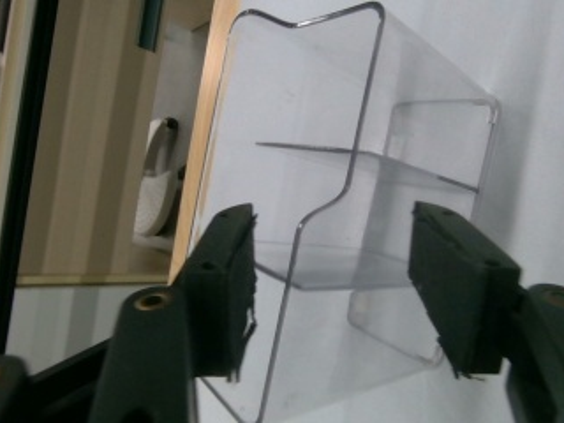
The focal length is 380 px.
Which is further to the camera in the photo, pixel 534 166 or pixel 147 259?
pixel 147 259

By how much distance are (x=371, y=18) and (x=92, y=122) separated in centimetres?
136.3

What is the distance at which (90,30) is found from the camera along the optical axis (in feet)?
4.11

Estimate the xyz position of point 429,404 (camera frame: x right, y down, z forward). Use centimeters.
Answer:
(6.8, 8.9, 17.3)

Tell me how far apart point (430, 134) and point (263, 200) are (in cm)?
7.1

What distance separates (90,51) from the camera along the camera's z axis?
1.26 m

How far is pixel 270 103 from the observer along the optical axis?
156mm

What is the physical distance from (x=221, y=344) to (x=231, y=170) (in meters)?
0.09

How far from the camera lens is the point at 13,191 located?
85.6cm

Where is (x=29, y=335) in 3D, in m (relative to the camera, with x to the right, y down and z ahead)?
(-0.760, 0.374, 1.168)

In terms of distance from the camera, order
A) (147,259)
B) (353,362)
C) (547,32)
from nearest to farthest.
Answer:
(353,362), (547,32), (147,259)

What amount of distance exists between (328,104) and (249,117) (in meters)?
0.04

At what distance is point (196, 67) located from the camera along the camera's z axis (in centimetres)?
192.6

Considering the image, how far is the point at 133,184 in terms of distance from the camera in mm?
1397

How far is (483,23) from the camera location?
173 mm

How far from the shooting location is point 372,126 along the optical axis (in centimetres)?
11.3

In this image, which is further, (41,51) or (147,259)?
(147,259)
